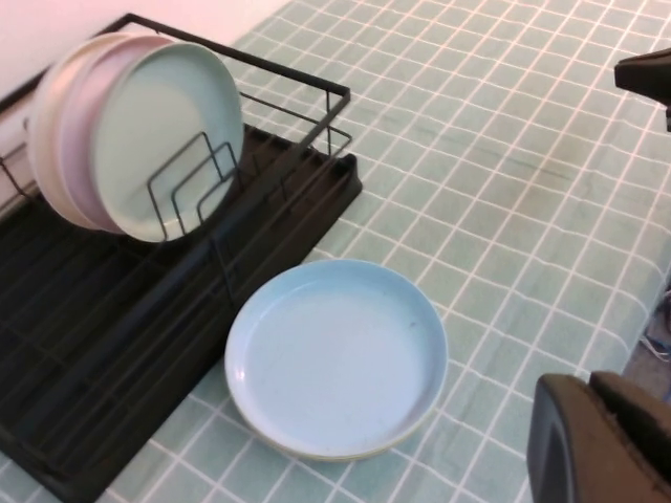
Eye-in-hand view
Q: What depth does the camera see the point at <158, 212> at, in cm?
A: The range from the camera to the point at <158, 212> is 61.1 cm.
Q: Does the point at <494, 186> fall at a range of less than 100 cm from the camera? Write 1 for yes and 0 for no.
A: 1
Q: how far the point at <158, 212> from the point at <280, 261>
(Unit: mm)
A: Straight-line distance, the point at <158, 212> to the point at <280, 261>: 125 mm.
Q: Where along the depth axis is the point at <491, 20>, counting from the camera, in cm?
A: The camera sees the point at <491, 20> at a depth of 94.9 cm.
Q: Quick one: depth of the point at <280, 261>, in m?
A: The estimated depth of the point at <280, 261> from the camera is 0.629 m.
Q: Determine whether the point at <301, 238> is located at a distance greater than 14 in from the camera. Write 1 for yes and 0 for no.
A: 1
